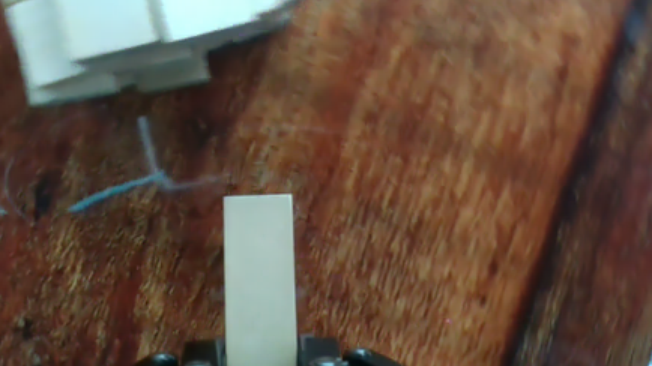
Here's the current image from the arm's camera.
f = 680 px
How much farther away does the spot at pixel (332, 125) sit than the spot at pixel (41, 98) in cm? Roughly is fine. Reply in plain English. The camera's distance to the spot at pixel (332, 125) is greater than its distance to the spot at pixel (41, 98) by 9cm.
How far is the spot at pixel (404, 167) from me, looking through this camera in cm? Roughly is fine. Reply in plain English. The z-distance from the camera to the spot at pixel (404, 167) is 29cm.
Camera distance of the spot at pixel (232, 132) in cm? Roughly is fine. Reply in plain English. In camera coordinates, the spot at pixel (232, 132) has a depth of 29cm.
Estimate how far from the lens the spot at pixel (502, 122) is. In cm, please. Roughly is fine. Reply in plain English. Judging by eye, the spot at pixel (502, 122) is 30cm from the camera.
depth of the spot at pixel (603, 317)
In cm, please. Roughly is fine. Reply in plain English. The spot at pixel (603, 317) has a depth from the camera of 31cm.
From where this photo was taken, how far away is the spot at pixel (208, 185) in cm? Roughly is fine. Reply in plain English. Judging by eye, the spot at pixel (208, 185) is 29cm from the camera.
